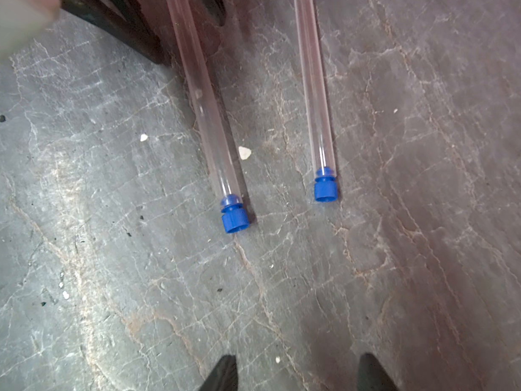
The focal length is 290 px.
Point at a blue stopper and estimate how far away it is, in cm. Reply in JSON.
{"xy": [235, 215], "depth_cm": 17.6}
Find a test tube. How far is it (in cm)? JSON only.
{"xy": [201, 90], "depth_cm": 19.4}
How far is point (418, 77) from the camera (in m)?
0.232
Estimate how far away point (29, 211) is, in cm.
16.3
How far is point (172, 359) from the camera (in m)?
0.166
